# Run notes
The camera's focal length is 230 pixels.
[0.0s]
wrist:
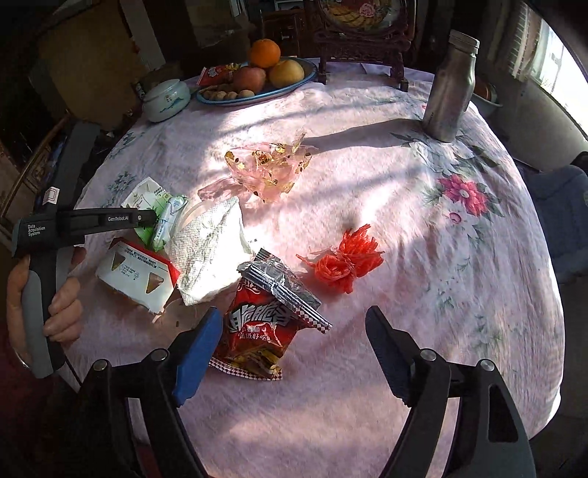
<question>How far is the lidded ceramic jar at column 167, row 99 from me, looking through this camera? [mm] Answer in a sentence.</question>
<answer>It's about 391 millimetres away.</answer>
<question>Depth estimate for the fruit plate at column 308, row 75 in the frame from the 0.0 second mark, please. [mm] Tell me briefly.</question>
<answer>Roughly 413 millimetres from the viewpoint.</answer>
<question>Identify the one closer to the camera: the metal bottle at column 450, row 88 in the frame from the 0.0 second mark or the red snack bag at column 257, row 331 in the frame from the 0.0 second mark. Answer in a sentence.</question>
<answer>Pretty sure it's the red snack bag.</answer>
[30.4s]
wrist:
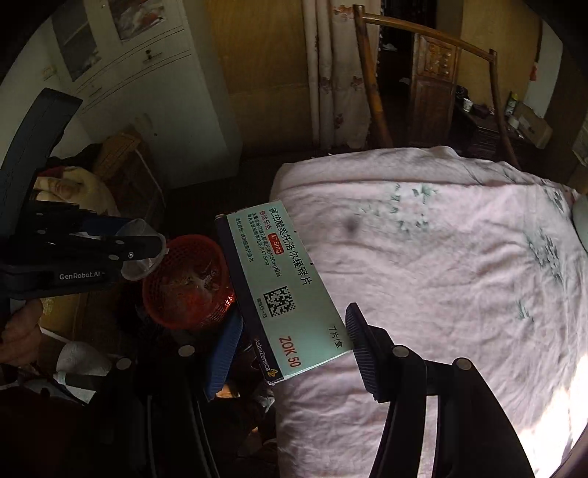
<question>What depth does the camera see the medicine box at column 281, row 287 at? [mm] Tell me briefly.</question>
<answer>110 millimetres from the camera.</answer>
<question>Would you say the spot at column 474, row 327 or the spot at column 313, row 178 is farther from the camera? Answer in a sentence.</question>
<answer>I think the spot at column 313, row 178.</answer>
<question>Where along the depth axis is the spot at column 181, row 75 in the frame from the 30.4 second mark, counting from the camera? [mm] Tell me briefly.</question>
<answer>711 millimetres, roughly.</answer>
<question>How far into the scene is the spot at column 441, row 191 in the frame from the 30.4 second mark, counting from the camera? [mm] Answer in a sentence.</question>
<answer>The depth is 203 millimetres.</answer>
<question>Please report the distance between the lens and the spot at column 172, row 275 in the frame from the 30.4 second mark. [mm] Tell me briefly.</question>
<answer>Around 456 millimetres.</answer>
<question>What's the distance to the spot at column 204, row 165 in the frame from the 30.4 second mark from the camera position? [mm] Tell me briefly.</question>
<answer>About 1236 millimetres from the camera.</answer>
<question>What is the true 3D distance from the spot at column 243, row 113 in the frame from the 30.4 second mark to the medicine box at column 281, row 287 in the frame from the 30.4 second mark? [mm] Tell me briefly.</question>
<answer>Approximately 1568 millimetres.</answer>
